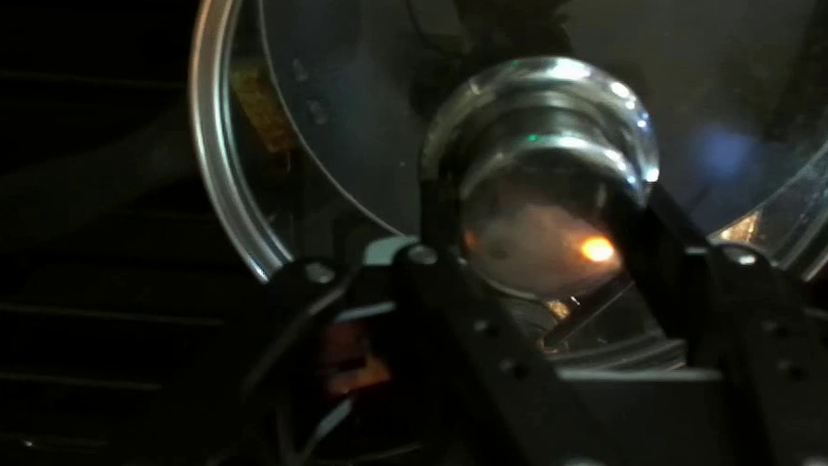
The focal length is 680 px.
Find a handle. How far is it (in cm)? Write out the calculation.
Location: (45, 200)
Edge pixels: (45, 163), (73, 230)
Size in pixels = sqrt((73 - 45)**2 + (230 - 163)**2) = 73 px
Physical size ~ 2.7 cm
Depth = focal length * physical size / size in pixels = 680 * 2.7 / 73 = 25.2 cm
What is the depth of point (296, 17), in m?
0.185
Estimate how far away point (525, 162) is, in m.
0.147
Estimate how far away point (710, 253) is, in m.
0.129
